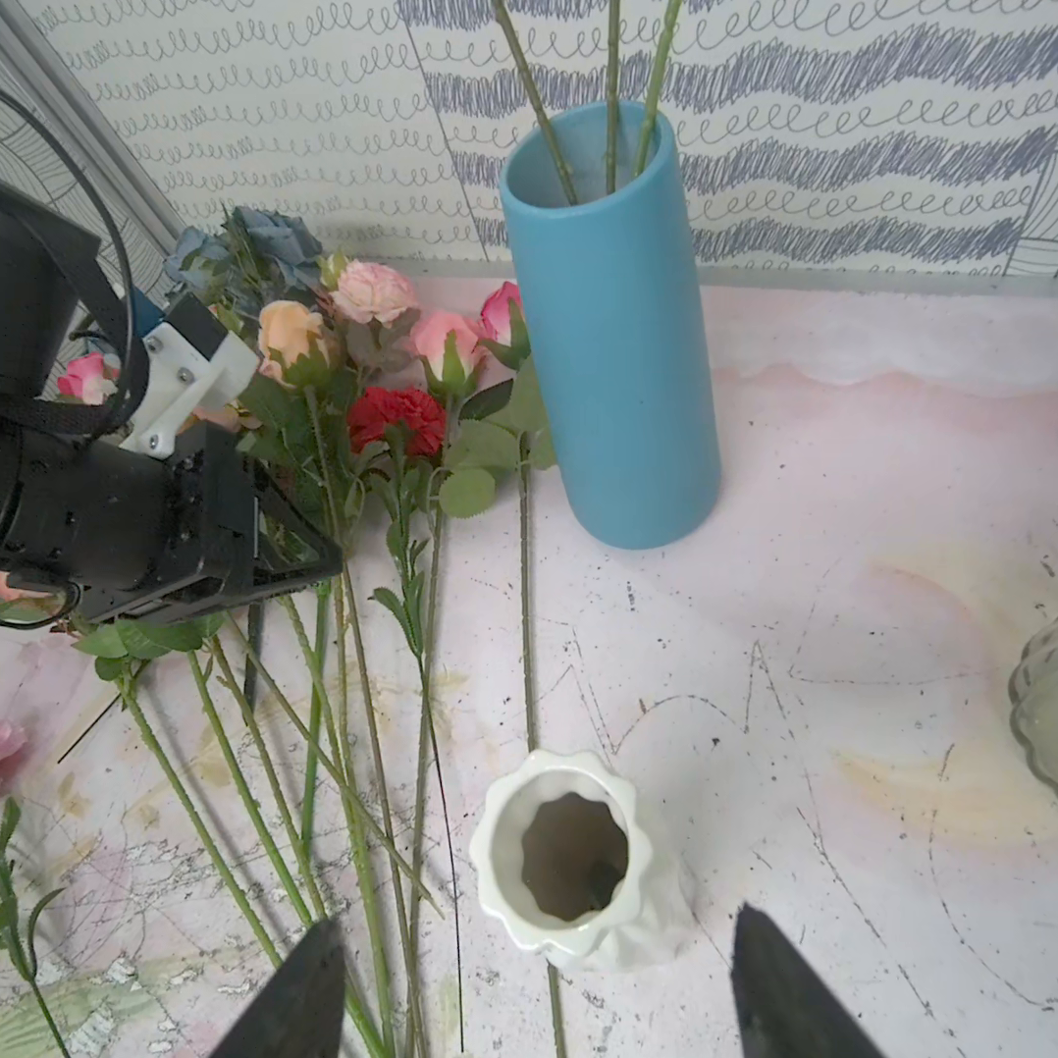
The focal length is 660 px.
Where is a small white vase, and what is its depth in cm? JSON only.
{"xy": [601, 929], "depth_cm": 17.1}
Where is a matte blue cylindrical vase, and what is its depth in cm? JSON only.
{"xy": [601, 255], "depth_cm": 25.8}
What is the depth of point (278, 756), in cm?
42.7
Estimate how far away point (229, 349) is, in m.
0.33
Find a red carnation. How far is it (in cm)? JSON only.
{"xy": [385, 406], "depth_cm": 45.2}
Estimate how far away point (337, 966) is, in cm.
9.1
